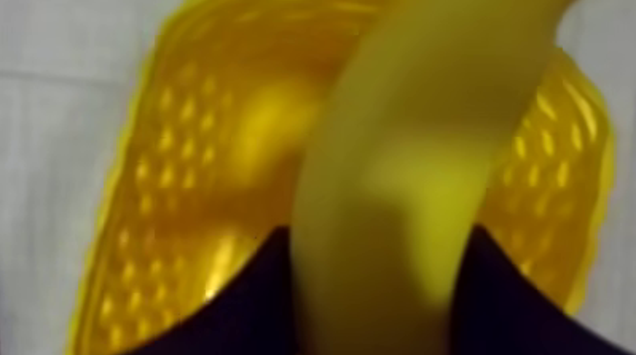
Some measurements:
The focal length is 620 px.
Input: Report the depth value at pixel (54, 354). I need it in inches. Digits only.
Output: 12.4
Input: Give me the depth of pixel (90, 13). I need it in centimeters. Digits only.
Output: 32.0
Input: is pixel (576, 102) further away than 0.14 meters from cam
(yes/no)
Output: Yes
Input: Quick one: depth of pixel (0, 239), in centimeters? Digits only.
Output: 31.6
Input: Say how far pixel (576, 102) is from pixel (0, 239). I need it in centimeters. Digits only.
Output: 30.2
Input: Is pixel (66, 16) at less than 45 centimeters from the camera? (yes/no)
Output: Yes
